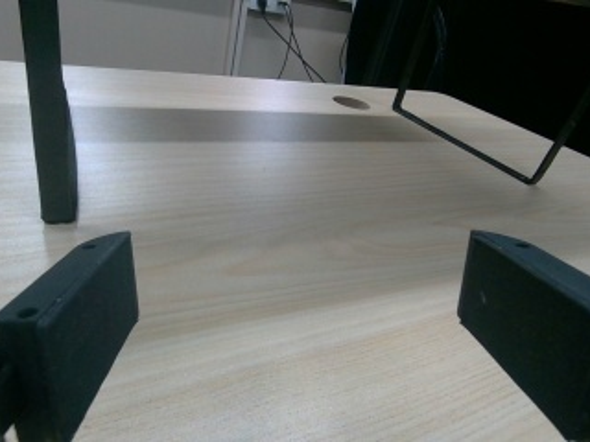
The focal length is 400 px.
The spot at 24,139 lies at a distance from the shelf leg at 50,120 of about 14 cm.
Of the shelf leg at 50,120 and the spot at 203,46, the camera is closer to the shelf leg at 50,120.
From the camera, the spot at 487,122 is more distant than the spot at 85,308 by 62 cm.
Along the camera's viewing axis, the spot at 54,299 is 6 cm out.
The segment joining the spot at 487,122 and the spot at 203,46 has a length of 116 cm.
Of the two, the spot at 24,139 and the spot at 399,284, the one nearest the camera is the spot at 399,284.
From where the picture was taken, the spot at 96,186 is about 25 cm away.
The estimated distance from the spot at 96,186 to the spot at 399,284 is 20 cm.
